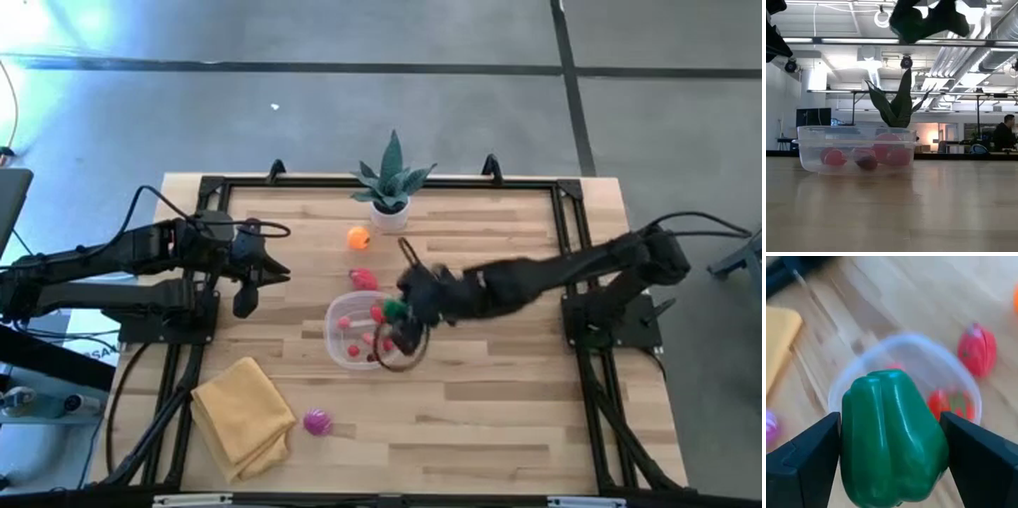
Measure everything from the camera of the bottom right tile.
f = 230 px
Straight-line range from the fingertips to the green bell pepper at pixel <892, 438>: 1 in.
